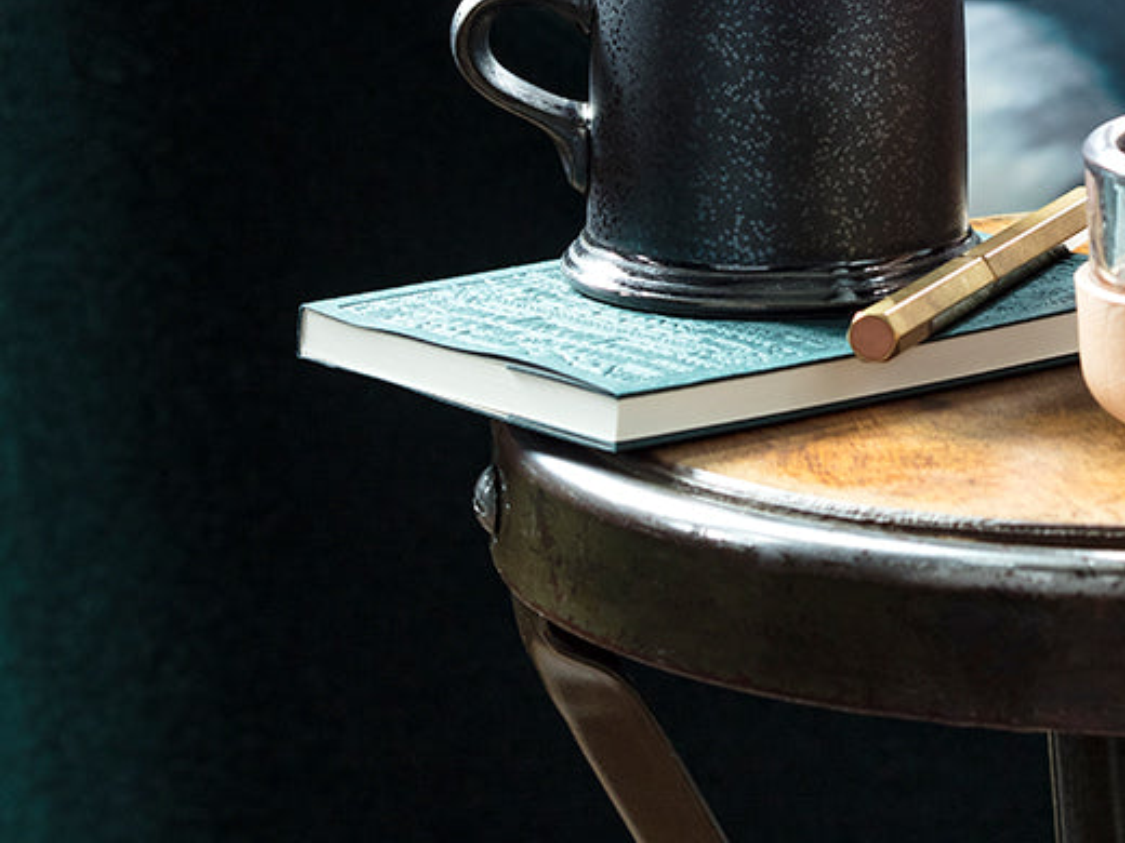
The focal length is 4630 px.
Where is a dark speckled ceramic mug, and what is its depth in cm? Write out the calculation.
Location: (753, 91)
Endpoints: (492, 100), (959, 61)
Apparent size = √((959 − 492)² + (100 − 61)²) = 469 px
Real size ≈ 10.5 cm
Depth = focal length × real size ÷ apparent size = 4630 × 10.5 ÷ 469 = 103.7 cm
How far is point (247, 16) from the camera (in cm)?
128.1
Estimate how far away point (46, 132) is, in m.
1.289
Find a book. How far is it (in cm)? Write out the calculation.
Location: (652, 353)
Endpoints: (297, 353), (1069, 353)
Apparent size = 1069 − 297 = 772 px
Real size ≈ 16.8 cm
Depth = focal length × real size ÷ apparent size = 4630 × 16.8 ÷ 772 = 100.8 cm
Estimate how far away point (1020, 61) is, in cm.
155.3
